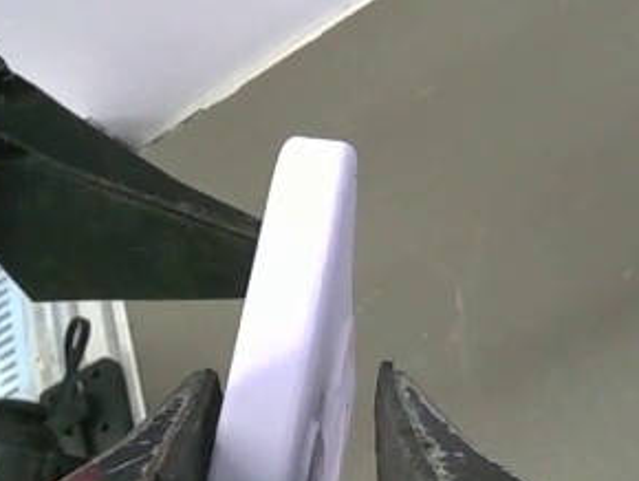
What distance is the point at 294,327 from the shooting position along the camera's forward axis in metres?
0.126

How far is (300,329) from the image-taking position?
4.97 inches

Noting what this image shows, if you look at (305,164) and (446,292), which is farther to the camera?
(446,292)

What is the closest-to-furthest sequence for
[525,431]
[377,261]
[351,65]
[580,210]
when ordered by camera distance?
[525,431] < [580,210] < [377,261] < [351,65]

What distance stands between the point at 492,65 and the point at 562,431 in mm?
226

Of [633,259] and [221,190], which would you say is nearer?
[633,259]

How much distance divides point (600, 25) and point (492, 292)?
170mm

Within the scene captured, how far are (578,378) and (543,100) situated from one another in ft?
0.542

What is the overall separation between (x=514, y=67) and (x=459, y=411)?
0.209m

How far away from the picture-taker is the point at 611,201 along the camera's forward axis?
46.0cm

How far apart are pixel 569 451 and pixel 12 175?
0.333 m

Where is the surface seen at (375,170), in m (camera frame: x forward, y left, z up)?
(0.543, -0.035, 0.043)

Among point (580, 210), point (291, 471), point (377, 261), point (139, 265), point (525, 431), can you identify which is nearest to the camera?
point (291, 471)

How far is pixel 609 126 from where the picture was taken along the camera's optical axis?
476 mm

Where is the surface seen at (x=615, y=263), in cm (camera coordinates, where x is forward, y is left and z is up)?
(44.7, -15.4, -1.2)

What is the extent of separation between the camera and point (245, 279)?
0.198 m

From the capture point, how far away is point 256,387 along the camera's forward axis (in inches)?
4.83

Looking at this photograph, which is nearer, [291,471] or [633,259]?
[291,471]

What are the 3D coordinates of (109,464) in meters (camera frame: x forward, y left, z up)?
(0.100, 0.024, -0.026)

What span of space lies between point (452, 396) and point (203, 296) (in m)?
0.285

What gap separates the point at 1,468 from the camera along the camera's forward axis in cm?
43.8

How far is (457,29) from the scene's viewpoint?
0.552m

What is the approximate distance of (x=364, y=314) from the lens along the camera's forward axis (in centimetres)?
50.9
